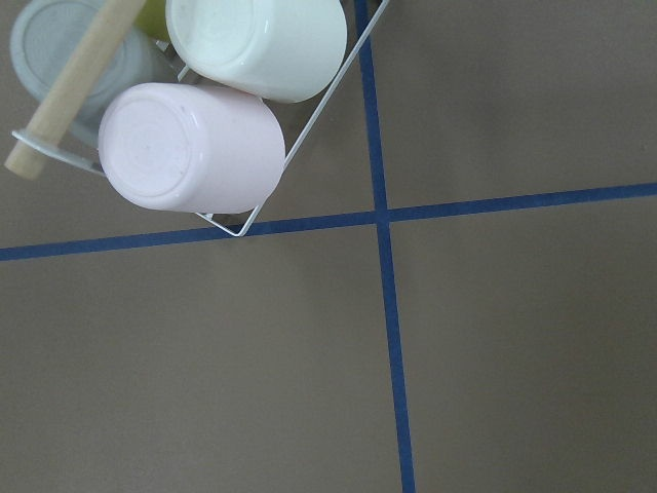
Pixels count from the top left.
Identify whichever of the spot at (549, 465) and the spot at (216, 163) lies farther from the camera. spot at (549, 465)
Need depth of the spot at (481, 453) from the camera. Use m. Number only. 0.372
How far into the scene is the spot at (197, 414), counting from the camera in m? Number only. 0.380
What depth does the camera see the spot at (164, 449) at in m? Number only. 0.381
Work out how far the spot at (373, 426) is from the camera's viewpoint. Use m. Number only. 0.376
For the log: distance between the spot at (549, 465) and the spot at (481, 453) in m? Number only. 0.053
